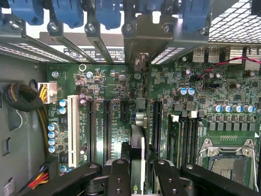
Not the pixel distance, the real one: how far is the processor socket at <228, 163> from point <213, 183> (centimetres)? 15.0 centimetres
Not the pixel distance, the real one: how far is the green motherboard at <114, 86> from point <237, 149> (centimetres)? 17.9 centimetres
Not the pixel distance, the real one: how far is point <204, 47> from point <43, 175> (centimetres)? 22.7 centimetres
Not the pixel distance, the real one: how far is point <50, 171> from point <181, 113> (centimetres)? 16.6 centimetres
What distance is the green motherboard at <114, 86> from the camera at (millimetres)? 198 millimetres
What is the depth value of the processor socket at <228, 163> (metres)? 0.208 metres
